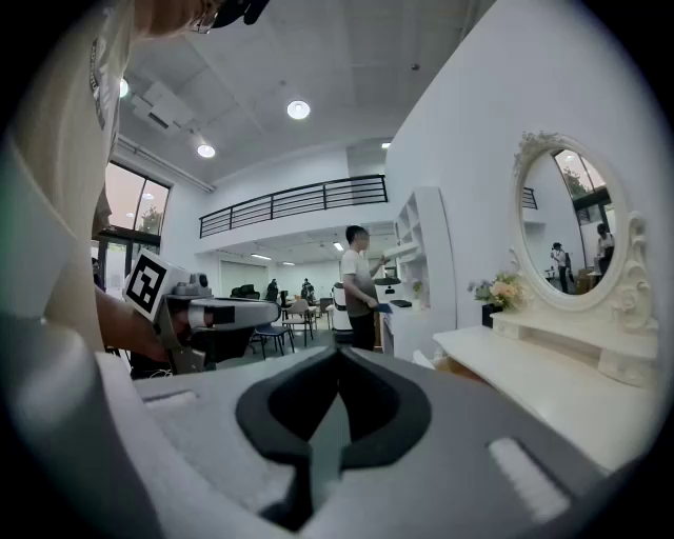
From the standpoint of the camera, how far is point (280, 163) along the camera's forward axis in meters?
4.77

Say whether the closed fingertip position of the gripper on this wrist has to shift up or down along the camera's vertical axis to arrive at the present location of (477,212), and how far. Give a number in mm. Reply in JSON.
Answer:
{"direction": "up", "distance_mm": 453}

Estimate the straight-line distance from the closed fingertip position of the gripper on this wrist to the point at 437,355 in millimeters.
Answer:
1003

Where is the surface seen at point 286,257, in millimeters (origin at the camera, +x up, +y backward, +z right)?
(334, -5650, -1803)

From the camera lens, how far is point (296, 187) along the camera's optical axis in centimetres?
455.2

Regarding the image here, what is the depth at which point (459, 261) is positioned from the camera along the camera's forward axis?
48.98 inches

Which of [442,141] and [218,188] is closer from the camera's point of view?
[442,141]

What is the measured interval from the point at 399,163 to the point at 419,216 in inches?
76.93

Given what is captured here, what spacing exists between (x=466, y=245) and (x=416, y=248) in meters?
0.70

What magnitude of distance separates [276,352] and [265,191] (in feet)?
15.48

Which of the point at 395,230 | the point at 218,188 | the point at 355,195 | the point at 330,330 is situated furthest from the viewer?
the point at 218,188

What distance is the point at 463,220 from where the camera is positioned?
1112mm

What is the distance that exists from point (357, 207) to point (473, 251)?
3.61m

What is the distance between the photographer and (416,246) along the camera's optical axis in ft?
5.77

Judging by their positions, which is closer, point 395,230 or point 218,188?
point 395,230

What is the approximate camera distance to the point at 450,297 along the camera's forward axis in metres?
1.33

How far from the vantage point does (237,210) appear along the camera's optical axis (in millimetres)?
4790

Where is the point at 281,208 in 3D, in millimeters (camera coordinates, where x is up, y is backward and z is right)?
(1750, -4552, -1664)

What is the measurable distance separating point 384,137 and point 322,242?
4.02 metres

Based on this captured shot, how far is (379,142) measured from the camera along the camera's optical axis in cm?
429.4

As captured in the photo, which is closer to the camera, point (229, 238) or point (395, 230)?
point (395, 230)

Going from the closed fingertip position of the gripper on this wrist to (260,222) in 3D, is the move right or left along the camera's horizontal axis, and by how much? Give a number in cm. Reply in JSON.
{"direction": "left", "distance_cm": 235.1}

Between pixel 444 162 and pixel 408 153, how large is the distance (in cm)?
125.7

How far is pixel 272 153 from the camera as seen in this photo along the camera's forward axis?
4.55 metres

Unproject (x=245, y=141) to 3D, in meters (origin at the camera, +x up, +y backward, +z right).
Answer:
(3.999, -3.921, -2.896)

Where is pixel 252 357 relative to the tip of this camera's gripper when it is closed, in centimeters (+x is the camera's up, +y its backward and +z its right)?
(-151.3, -224.2, -144.5)

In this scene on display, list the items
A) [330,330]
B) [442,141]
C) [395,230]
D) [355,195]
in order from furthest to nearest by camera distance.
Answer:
[355,195], [330,330], [395,230], [442,141]
